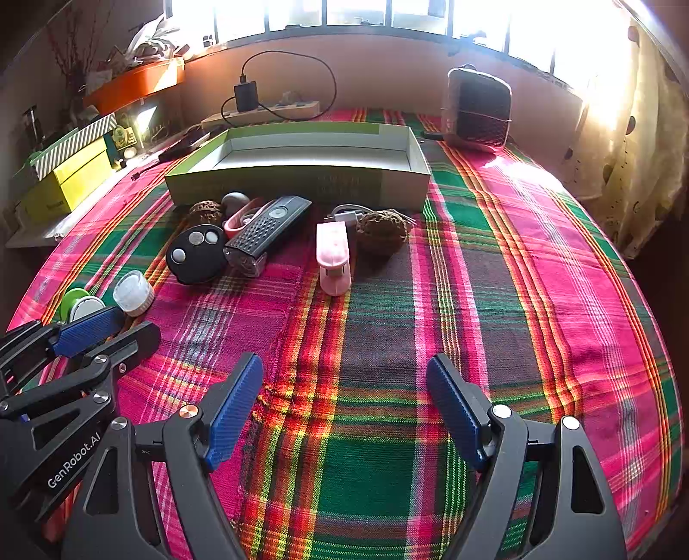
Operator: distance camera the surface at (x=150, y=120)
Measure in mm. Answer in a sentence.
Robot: The surface at (x=150, y=120) sits about 401 mm away.
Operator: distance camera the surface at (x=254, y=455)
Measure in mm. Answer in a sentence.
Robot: The surface at (x=254, y=455) sits about 92 mm away.
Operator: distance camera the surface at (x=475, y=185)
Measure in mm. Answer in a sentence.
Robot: The surface at (x=475, y=185) sits about 250 mm away.
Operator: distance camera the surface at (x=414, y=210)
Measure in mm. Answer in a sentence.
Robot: The surface at (x=414, y=210) sits about 206 mm away.
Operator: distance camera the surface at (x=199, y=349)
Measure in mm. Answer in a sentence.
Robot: The surface at (x=199, y=349) sits about 124 mm away.
